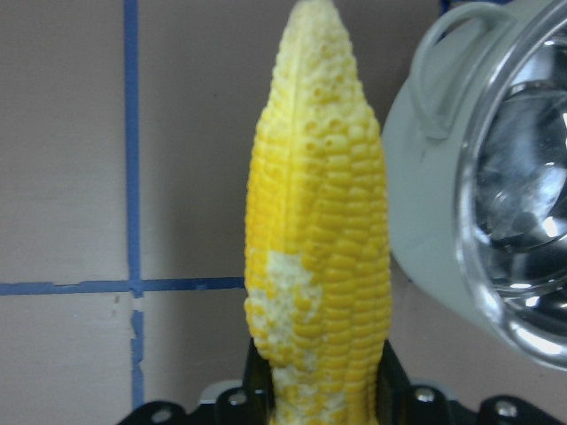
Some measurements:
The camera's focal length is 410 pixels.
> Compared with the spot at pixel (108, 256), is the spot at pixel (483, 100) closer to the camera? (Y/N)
Y
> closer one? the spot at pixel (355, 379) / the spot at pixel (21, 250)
The spot at pixel (355, 379) is closer.
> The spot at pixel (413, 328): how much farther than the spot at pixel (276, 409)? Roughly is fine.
Close to 28 centimetres.
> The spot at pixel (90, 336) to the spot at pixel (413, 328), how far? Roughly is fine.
roughly 28 centimetres
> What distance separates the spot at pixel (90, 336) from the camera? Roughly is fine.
It's about 34 centimetres away.
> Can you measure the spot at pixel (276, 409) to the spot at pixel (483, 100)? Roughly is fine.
roughly 19 centimetres
